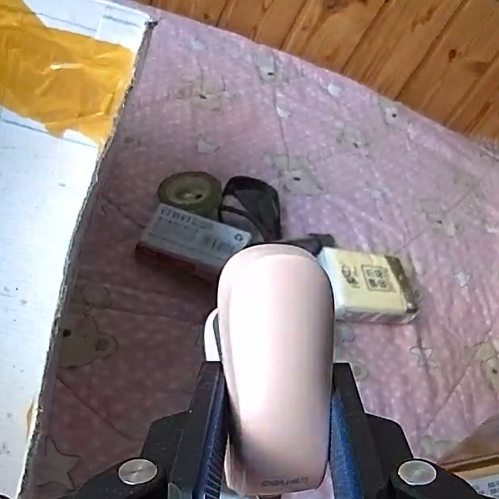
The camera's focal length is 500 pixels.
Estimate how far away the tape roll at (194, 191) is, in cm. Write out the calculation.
Actual size ≈ 4.8 cm
Edges: (162, 181), (221, 199)
Size in pixels = sqrt((221 - 162)^2 + (199 - 181)^2) = 62 px
Distance = focal length * actual size / size in pixels = 500 * 4.8 / 62 = 38.7 cm
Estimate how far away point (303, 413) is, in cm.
10.4
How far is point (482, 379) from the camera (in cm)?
40.1
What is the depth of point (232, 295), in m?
0.107
